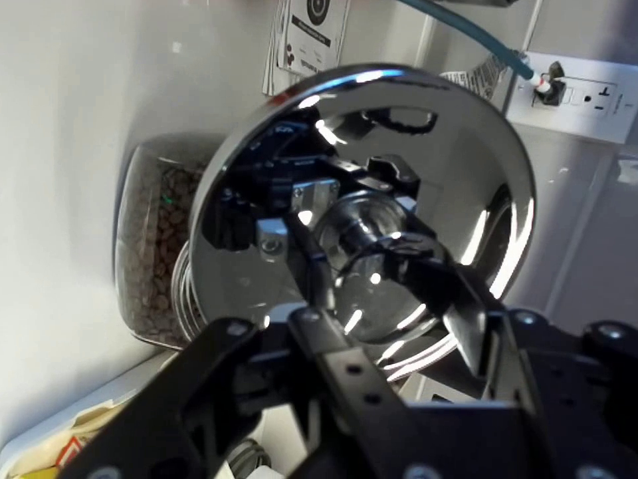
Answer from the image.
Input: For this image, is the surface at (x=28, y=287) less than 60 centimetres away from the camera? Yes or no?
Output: Yes
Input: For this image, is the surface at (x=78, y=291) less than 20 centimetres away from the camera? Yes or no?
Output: No
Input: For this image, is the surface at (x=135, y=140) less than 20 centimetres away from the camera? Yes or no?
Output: No
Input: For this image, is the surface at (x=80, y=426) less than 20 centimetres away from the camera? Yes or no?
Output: No
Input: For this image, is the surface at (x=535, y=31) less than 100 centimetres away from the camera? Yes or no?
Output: Yes
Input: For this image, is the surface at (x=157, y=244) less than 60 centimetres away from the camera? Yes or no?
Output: Yes
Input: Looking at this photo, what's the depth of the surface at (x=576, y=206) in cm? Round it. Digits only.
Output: 51
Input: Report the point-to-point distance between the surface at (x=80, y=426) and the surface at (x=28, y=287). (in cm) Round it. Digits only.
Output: 13
